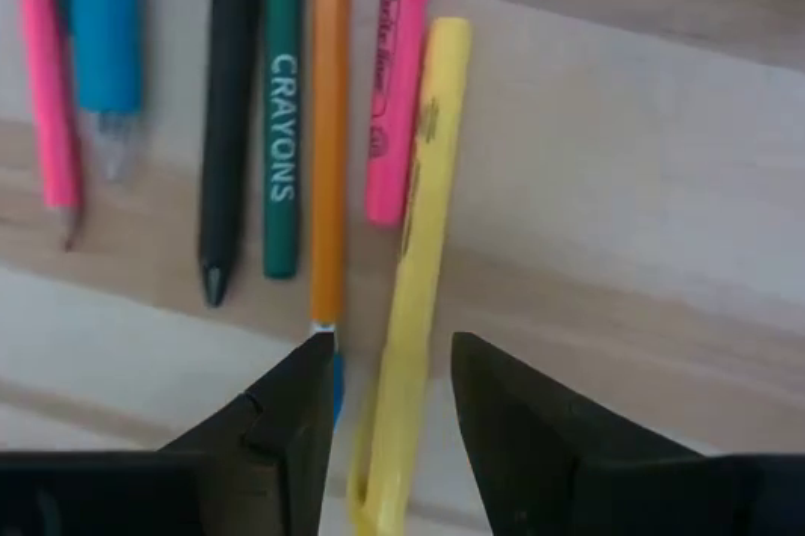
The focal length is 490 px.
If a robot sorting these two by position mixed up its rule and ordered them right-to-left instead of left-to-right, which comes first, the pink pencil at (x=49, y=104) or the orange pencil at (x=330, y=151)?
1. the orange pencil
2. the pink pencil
1
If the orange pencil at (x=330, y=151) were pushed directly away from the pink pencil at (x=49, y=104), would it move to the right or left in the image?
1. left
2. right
2
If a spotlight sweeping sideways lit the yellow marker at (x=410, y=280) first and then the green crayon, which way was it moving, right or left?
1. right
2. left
2
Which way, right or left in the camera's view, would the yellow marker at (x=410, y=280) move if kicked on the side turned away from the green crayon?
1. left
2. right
1
